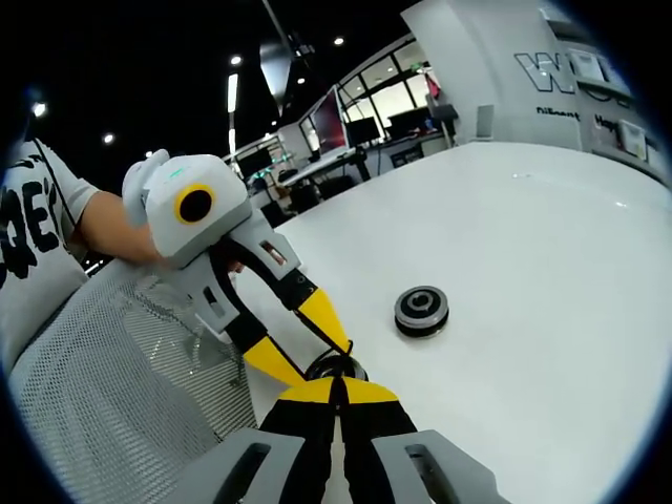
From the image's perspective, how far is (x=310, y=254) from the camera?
0.36 m

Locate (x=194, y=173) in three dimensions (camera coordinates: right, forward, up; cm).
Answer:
(-8.7, 10.5, 5.6)

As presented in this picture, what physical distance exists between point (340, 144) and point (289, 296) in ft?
2.28

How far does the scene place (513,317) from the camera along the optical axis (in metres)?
0.13

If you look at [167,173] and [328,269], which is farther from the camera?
[328,269]

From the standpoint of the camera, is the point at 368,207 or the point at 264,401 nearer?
the point at 264,401

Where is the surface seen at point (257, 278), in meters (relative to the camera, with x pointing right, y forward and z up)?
(-0.136, 0.360, -0.020)

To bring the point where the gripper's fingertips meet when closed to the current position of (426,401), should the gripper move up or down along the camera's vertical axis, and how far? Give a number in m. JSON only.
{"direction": "down", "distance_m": 0.021}

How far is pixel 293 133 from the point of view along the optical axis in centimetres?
444.5

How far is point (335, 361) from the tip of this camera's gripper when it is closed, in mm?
18

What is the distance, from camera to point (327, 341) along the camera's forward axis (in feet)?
0.47

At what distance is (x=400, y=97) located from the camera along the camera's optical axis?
2.57m

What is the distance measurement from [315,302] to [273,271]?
0.119 feet

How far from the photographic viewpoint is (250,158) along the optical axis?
10.318 feet

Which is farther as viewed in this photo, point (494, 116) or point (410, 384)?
point (494, 116)

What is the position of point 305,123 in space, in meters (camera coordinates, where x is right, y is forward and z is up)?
(-0.777, 4.379, 3.352)

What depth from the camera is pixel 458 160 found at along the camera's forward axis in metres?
0.58

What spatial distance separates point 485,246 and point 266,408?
0.27 m

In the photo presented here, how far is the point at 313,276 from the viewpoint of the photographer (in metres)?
0.29

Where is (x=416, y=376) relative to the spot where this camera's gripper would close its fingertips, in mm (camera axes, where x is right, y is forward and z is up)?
(48, 4, -11)

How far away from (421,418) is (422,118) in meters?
2.97

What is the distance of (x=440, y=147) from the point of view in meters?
1.90

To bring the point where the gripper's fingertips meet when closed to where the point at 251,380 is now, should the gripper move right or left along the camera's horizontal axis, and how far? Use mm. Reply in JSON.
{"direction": "left", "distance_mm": 84}

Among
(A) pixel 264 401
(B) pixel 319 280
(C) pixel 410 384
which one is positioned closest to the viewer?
(C) pixel 410 384

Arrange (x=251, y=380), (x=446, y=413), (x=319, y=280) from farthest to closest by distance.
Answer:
(x=319, y=280) > (x=251, y=380) > (x=446, y=413)

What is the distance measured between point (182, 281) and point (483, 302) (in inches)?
9.28

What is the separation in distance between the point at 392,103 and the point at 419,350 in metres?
3.83
